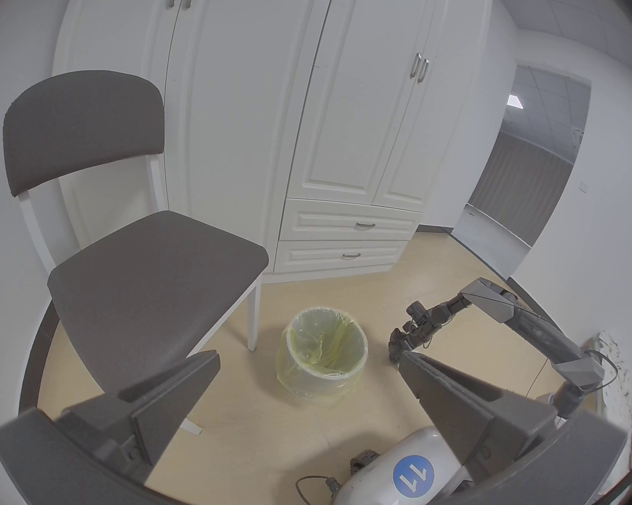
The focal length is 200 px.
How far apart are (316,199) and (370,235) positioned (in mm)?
371

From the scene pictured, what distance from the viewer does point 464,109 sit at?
70.7 centimetres

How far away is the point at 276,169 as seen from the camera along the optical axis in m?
0.62

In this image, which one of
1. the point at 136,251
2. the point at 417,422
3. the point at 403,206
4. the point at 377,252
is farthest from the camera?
the point at 377,252

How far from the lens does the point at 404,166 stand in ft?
2.65

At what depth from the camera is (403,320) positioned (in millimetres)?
961

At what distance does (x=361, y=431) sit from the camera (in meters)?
0.50

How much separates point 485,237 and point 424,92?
3425mm

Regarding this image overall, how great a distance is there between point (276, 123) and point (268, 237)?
0.41 metres

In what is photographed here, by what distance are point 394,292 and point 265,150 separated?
1.00 m

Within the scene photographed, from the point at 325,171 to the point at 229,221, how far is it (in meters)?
0.39

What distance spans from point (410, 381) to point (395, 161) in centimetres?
87.8

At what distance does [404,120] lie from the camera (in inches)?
26.24

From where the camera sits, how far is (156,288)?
0.879ft

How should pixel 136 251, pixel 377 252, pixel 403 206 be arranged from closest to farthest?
pixel 136 251 < pixel 403 206 < pixel 377 252

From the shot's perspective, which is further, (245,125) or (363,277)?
(363,277)

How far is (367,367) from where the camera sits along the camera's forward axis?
2.309 ft

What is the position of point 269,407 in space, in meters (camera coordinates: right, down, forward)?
(-0.140, 0.481, 0.505)

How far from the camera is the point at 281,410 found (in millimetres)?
507

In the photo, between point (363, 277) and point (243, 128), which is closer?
point (243, 128)

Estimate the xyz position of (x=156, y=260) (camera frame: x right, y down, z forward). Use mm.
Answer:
(-307, 14, 317)

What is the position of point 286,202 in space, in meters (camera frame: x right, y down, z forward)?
(-0.108, -0.183, 0.709)
